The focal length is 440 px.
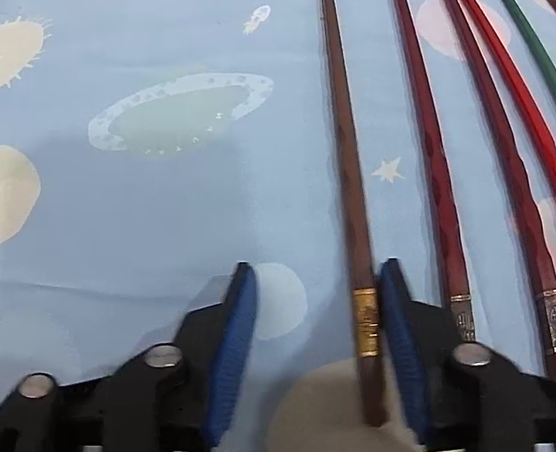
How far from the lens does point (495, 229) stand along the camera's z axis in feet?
0.429

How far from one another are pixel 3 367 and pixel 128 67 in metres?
0.132

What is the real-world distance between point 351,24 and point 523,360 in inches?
5.92

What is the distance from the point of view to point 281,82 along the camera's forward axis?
6.43 inches

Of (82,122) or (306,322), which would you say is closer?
(306,322)

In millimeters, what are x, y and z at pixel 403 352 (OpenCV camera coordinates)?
(26, 28, 89)

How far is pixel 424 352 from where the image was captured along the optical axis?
3.26 inches

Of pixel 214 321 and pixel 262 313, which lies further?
pixel 262 313

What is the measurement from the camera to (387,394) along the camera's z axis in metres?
0.115

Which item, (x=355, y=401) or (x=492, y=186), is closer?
(x=355, y=401)

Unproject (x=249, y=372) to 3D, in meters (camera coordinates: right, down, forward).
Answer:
(-0.008, 0.042, 0.121)

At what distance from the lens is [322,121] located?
15.4 cm

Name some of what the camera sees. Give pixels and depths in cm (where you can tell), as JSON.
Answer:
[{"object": "gold band", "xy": [367, 323]}, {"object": "blue planet-print tablecloth", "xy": [100, 195], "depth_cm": 14.8}]

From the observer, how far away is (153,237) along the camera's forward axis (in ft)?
0.460

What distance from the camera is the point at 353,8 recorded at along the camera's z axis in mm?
179

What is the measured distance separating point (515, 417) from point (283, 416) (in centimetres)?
6.9

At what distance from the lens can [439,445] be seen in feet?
0.226

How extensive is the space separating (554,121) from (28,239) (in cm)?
20.8
